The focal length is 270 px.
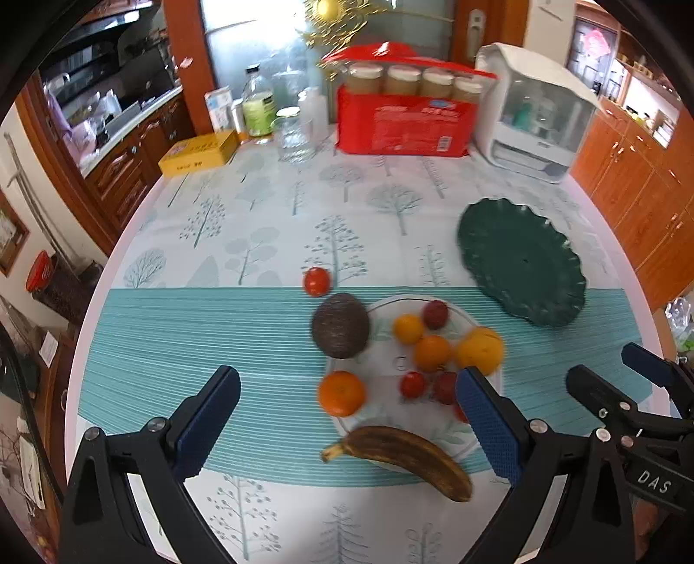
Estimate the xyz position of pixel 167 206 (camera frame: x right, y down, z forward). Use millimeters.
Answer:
(-366, -181, 439)

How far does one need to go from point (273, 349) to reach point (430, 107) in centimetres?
48.3

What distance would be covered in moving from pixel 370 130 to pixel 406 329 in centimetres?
38.4

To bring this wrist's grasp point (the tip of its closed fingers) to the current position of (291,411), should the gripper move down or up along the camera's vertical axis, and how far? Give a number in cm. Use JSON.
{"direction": "down", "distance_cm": 8.8}

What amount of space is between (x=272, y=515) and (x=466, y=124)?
0.689m

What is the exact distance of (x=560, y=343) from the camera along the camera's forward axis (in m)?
0.280

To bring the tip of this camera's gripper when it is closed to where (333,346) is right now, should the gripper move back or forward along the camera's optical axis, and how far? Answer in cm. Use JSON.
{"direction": "forward", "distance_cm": 11.9}

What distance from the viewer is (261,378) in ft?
0.894

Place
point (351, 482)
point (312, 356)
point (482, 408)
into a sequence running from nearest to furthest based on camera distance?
point (482, 408) < point (351, 482) < point (312, 356)

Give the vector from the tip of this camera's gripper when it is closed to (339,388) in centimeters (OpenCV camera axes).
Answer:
(-0.5, 5.2, 10.4)

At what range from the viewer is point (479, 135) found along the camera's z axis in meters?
0.489

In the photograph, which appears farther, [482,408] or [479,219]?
[479,219]

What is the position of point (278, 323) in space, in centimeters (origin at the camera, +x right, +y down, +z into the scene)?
(-7.9, 3.5, 30.7)

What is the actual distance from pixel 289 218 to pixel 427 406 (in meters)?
0.325

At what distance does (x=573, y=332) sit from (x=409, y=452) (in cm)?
30.6

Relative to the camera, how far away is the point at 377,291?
0.328 metres

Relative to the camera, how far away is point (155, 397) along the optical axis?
0.253m

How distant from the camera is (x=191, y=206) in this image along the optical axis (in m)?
0.430

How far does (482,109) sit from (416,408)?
617 mm

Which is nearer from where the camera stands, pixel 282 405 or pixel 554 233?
pixel 282 405

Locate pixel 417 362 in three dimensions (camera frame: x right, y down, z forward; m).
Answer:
(0.074, 0.070, 0.259)

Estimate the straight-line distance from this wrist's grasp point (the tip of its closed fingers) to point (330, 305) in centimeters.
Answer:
13.2

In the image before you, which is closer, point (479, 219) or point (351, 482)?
point (351, 482)

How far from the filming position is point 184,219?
41.3 centimetres

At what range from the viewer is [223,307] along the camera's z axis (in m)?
0.318

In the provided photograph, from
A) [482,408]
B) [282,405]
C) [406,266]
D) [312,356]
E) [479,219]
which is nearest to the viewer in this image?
[482,408]

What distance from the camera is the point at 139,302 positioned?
1.060 feet
